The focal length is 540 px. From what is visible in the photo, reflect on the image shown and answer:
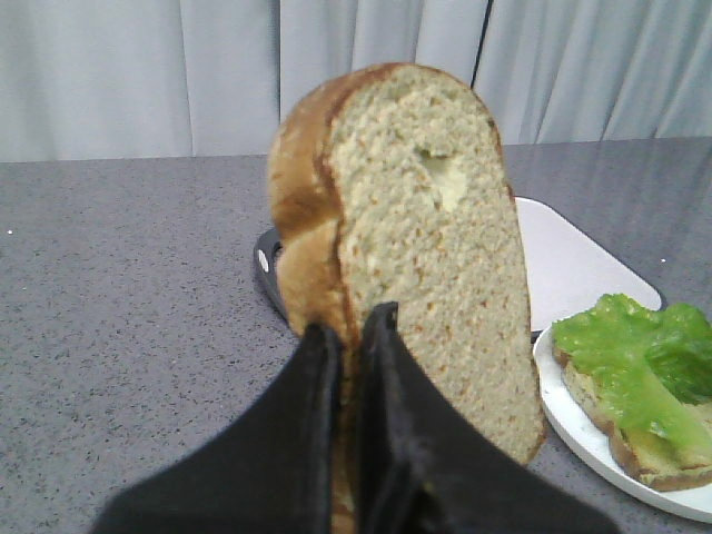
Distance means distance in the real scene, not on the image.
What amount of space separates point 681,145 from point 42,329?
0.96 m

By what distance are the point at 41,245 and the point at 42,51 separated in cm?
25.1

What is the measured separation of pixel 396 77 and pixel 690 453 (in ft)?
1.01

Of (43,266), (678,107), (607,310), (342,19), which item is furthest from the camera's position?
(678,107)

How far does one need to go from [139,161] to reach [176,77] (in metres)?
0.12

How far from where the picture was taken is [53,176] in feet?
2.09

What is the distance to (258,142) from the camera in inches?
29.16

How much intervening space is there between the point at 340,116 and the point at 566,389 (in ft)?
1.11

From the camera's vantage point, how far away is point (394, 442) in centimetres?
7.6

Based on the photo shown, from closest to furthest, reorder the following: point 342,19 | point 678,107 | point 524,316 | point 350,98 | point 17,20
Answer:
1. point 350,98
2. point 524,316
3. point 17,20
4. point 342,19
5. point 678,107

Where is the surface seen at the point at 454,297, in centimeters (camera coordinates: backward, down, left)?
(-14.4, 1.5, -2.6)

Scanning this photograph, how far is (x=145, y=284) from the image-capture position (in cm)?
47.1

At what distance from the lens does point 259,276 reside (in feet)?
1.51

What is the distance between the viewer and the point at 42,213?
0.56m

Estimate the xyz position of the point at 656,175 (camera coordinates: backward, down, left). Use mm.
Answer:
(-793, -97, -433)

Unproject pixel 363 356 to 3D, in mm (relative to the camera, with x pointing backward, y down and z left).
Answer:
(-113, 24, -1)

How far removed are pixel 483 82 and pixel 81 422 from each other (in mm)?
672

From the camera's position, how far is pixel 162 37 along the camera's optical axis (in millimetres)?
639

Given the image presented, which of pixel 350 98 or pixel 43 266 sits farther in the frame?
pixel 43 266

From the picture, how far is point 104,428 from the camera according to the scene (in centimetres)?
34.1

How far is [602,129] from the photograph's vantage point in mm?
912

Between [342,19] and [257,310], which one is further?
[342,19]

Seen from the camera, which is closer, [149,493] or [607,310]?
[149,493]
